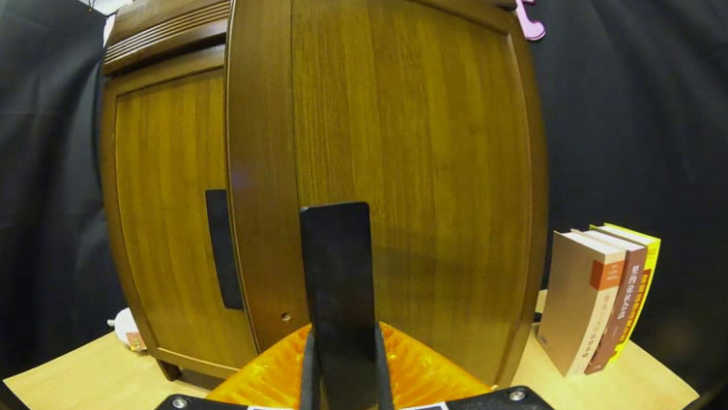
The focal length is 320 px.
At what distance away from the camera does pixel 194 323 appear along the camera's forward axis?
0.966 feet

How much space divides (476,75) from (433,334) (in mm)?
235

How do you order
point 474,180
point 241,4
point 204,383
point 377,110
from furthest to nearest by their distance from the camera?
1. point 204,383
2. point 474,180
3. point 377,110
4. point 241,4

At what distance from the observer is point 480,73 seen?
21.1 centimetres

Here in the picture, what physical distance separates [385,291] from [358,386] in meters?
0.077

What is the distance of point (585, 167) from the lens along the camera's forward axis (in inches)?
24.99

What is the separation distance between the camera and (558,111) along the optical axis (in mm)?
630

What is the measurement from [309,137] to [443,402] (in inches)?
6.06

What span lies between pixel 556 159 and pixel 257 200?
0.729 meters

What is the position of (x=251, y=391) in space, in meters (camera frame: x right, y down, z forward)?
(-0.038, 0.077, 0.087)

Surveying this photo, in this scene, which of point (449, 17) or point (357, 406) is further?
point (449, 17)

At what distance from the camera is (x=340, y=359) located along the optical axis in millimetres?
142

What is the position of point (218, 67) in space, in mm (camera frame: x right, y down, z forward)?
(-139, -148, 245)

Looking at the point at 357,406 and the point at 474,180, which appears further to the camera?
the point at 474,180

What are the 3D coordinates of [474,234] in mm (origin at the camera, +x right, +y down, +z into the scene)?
(87, 27, 233)

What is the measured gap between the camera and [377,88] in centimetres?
18.0

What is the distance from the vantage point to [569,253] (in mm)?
370

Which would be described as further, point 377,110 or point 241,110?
point 377,110

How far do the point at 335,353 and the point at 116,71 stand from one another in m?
0.406

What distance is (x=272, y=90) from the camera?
146 millimetres

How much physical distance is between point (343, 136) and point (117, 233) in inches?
12.81

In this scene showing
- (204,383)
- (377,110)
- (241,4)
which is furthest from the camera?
(204,383)

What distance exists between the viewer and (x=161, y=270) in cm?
29.1
